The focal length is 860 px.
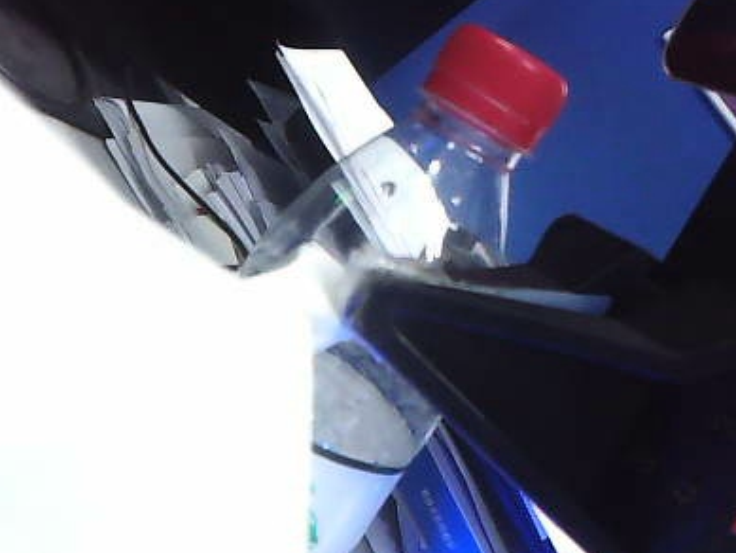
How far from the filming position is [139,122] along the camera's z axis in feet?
1.749

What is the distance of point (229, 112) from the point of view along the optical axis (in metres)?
0.648

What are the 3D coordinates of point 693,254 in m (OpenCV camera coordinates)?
(0.077, -0.005, 0.205)

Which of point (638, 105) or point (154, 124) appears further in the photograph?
point (638, 105)

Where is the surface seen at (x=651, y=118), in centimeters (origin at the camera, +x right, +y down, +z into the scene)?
(22.6, -12.6, 68.3)

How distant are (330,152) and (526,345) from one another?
36.5cm

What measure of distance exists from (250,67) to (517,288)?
0.485 meters

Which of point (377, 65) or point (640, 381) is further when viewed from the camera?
point (377, 65)

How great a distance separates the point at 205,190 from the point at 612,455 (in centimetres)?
41.0

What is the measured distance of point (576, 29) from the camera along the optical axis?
69.3 centimetres

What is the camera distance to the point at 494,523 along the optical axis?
48.9 centimetres

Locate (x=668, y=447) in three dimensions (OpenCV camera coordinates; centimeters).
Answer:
(6.0, 3.4, 17.2)

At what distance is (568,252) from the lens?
19.7 cm

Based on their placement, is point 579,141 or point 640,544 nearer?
point 640,544

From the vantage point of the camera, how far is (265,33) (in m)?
0.592

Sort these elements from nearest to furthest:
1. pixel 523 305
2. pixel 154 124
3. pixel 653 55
1. pixel 523 305
2. pixel 154 124
3. pixel 653 55

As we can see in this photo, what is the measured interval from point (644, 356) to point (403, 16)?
0.531 metres

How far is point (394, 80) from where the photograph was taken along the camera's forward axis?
28.76 inches

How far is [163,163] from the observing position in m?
0.523

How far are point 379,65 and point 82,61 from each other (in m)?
0.239

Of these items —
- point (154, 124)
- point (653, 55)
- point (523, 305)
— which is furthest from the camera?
point (653, 55)

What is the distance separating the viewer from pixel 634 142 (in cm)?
68.8

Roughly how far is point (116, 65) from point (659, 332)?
509 mm
